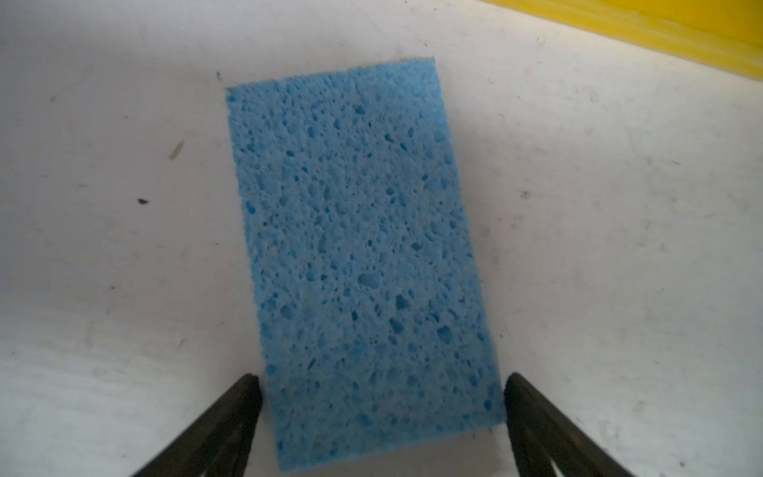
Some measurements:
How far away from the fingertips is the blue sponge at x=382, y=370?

0.011 m.

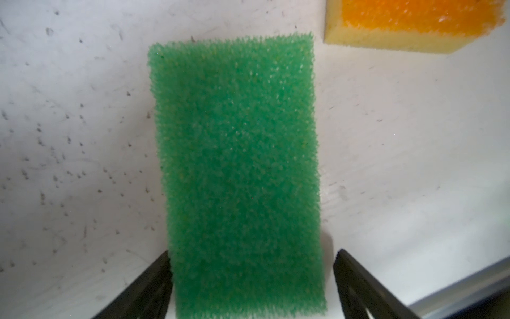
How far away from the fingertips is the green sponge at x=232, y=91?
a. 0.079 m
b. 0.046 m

a

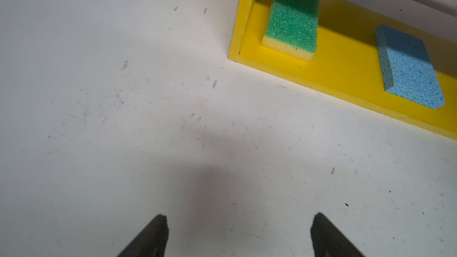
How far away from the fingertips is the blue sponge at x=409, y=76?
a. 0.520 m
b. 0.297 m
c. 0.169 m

b

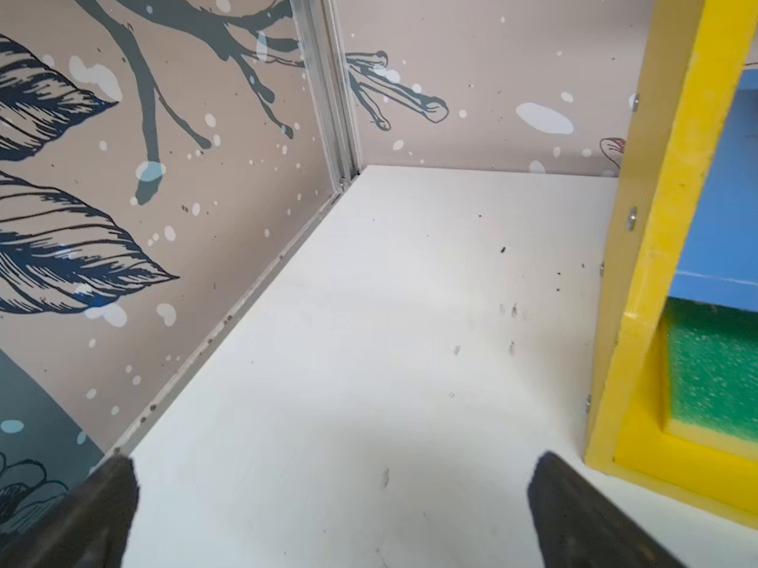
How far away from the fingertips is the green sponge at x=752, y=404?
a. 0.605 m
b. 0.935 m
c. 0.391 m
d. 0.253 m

d

